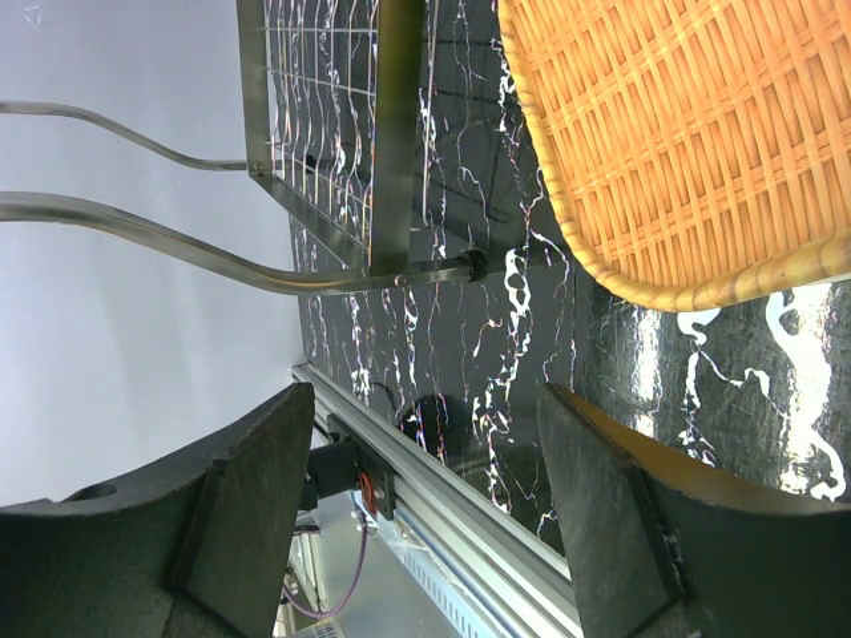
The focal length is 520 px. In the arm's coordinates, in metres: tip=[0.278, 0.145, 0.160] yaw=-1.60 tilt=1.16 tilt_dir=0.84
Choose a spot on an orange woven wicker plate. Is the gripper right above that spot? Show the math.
Orange woven wicker plate: at (689, 122)
Going straight down, the gripper lands at: (732, 326)
Gap right in the image: about -0.002 m
Gap up in the image: about 0.080 m
Image right, in the arm's axes = (cos(yaw), sin(yaw)) = (cos(-1.60), sin(-1.60)) = (-0.029, -1.000)
Image up, in the arm's axes = (-sin(yaw), cos(yaw)) = (1.000, -0.029)
Move = gap right * image right + gap up * image up = -0.002 * (-0.029, -1.000) + 0.080 * (1.000, -0.029) = (0.080, 0.000) m
Goal = tip + move = (0.278, 0.145) + (0.080, 0.000) = (0.358, 0.145) m
Distance to move = sqrt(0.080^2 + 0.000^2) = 0.080 m
Lined up (within 0.02 m)? 0.080 >= 0.02, so no
